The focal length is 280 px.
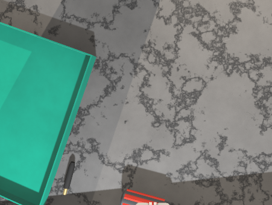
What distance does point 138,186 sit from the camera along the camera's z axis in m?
0.431

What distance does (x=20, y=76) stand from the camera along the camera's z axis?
45.9 centimetres

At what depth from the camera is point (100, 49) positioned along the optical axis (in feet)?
1.442

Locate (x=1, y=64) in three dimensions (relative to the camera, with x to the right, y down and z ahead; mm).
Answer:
(-215, -61, 465)

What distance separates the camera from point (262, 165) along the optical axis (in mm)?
400

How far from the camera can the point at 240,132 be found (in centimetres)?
40.5

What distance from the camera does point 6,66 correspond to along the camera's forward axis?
463 millimetres

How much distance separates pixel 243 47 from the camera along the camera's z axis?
15.86 inches

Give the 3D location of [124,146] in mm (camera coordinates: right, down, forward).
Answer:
(-17, 67, 434)

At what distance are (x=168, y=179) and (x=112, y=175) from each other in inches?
3.35

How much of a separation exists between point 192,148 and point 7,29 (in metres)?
0.345

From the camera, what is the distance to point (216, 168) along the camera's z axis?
411 millimetres

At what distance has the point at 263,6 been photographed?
1.305ft

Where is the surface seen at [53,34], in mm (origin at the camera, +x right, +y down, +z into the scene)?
(-129, -107, 452)
